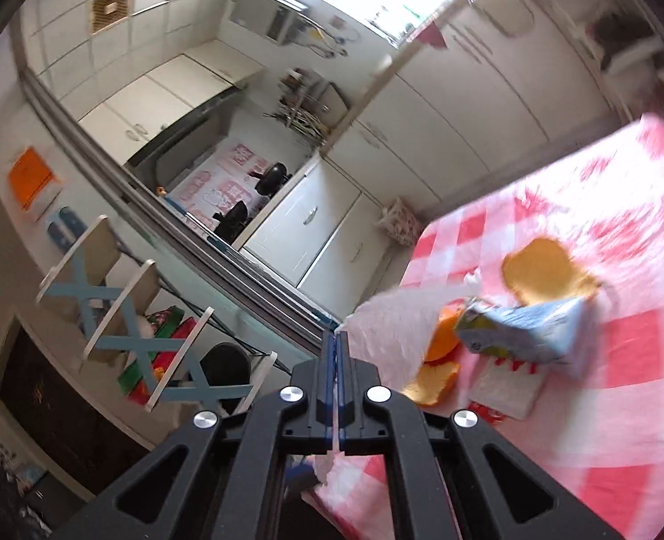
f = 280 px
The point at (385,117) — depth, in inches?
about 48.6 in

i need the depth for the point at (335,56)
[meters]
about 1.486 m

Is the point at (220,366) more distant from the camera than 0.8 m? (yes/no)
no

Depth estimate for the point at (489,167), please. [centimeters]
about 114.4 cm

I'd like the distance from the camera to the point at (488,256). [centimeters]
about 30.6 cm

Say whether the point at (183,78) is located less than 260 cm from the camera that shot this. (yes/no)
yes

